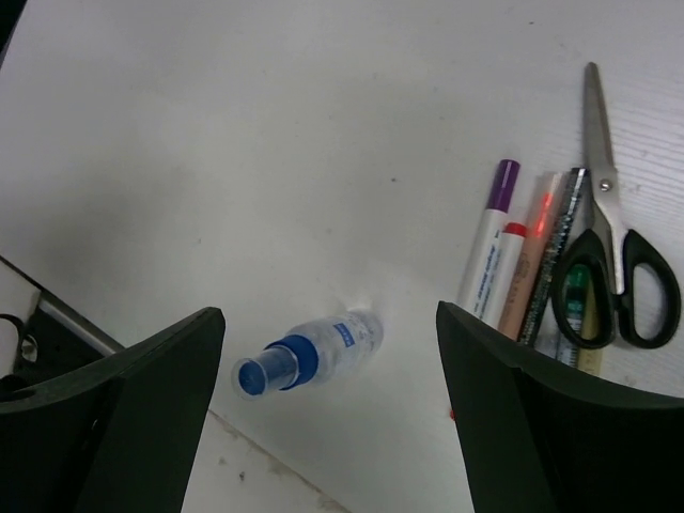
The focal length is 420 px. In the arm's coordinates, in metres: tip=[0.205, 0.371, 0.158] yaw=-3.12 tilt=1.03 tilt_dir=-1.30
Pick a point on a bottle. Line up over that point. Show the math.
Bottle: pixel (322, 350)
Where the gripper would land: (417, 308)
Error right in the picture ≈ -0.026 m
Error up in the picture ≈ -0.018 m
Picture right, in the arm's axes = (cos(yaw), sin(yaw)) = (cos(-3.12), sin(-3.12)) = (-1.000, -0.022)
Picture up, in the arm's axes = (-sin(yaw), cos(yaw)) = (0.022, -1.000)
Move = error right × picture right + error up × picture up = -0.026 × (-1.000, -0.022) + (-0.018) × (0.022, -1.000) = (0.026, 0.019) m
Goal = tip + move = (0.205, 0.371) + (0.026, 0.019) = (0.231, 0.390) m
Length of the move = √(0.026² + 0.019²) = 0.032 m
Already lined up (within 0.02 m)? 0.032 ≥ 0.02, so no
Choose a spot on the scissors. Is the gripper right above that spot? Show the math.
Scissors: pixel (609, 248)
Where the gripper would land: (417, 308)
Error right in the picture ≈ 0.107 m
Error up in the picture ≈ 0.030 m
Picture right, in the arm's axes = (cos(yaw), sin(yaw)) = (cos(-3.12), sin(-3.12)) = (-1.000, -0.022)
Picture up, in the arm's axes = (-sin(yaw), cos(yaw)) = (0.022, -1.000)
Move = error right × picture right + error up × picture up = 0.107 × (-1.000, -0.022) + 0.030 × (0.022, -1.000) = (-0.106, -0.032) m
Goal = tip + move = (0.205, 0.371) + (-0.106, -0.032) = (0.099, 0.339) m
Length of the move = √((-0.106)² + (-0.032)²) = 0.111 m
Lined up (within 0.02 m)? 0.111 ≥ 0.02, so no
